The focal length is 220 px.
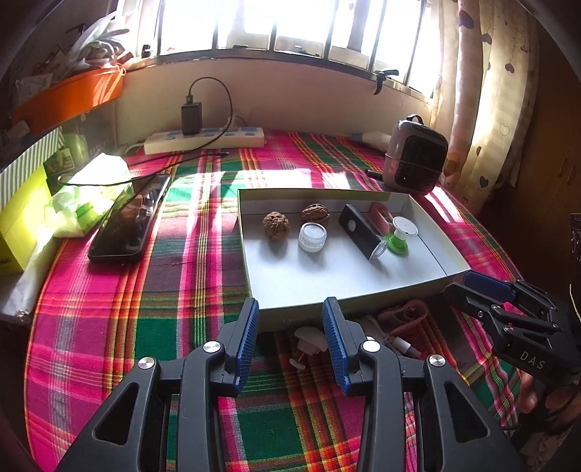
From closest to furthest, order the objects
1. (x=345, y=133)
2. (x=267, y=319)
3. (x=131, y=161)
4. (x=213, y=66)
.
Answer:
(x=267, y=319) < (x=131, y=161) < (x=213, y=66) < (x=345, y=133)

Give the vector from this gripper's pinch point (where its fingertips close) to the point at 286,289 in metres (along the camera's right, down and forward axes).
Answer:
(-0.003, 0.002, 0.061)

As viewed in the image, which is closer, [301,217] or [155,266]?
[155,266]

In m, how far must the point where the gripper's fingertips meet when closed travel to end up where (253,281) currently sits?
0.068

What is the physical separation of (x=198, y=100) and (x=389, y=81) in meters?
0.532

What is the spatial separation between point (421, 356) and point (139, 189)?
1.306 ft

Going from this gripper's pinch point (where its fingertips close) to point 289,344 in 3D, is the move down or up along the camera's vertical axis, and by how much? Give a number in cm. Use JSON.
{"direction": "down", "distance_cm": 3.9}

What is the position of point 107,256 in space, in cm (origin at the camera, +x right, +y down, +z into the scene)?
(-18.6, 1.0, 17.1)

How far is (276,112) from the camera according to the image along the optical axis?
0.498 meters

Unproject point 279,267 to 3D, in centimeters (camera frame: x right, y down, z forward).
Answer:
(-1.0, 1.9, 20.7)

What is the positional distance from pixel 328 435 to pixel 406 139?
396mm

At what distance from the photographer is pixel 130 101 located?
1.151 ft

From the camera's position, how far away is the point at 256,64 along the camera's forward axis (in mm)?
396

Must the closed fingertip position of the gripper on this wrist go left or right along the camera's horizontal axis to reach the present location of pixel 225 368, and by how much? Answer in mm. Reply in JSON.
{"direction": "left", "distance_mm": 23}

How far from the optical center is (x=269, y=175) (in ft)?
1.097

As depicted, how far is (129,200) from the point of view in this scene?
0.820 feet

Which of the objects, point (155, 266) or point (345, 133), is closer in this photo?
point (155, 266)

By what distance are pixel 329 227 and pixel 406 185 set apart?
210 mm

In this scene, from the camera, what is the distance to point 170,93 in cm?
38.3

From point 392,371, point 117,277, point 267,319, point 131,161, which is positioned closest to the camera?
point 392,371

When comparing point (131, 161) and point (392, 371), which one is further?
point (131, 161)

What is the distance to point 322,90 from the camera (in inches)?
18.77

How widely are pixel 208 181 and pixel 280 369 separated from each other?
10.50 inches

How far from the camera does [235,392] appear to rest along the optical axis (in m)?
0.065

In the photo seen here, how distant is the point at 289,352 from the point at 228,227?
5.82 inches

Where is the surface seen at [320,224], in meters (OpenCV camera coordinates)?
(0.032, -0.023, 0.239)

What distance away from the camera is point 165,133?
391mm
